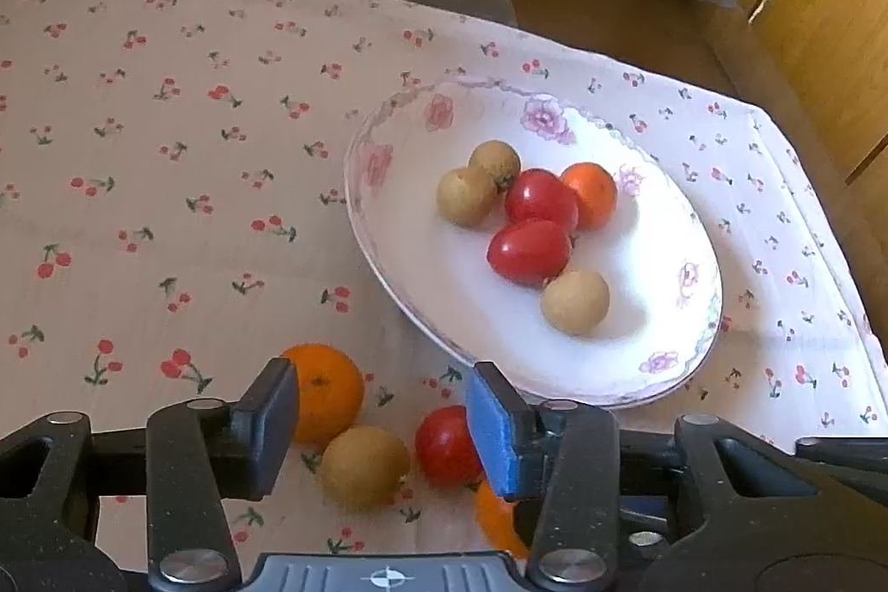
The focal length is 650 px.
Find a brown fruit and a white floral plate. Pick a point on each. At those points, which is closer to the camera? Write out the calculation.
Brown fruit: at (362, 466), depth ≈ 19.3 cm
White floral plate: at (653, 253), depth ≈ 30.8 cm
Depths: 19.3 < 30.8
Closer: brown fruit
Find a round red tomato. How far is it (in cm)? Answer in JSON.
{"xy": [534, 195], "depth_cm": 28.5}
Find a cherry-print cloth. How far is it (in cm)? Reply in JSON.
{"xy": [94, 210], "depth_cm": 24.7}
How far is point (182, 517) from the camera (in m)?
0.069
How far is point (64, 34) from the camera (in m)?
0.310
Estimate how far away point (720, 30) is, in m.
1.120
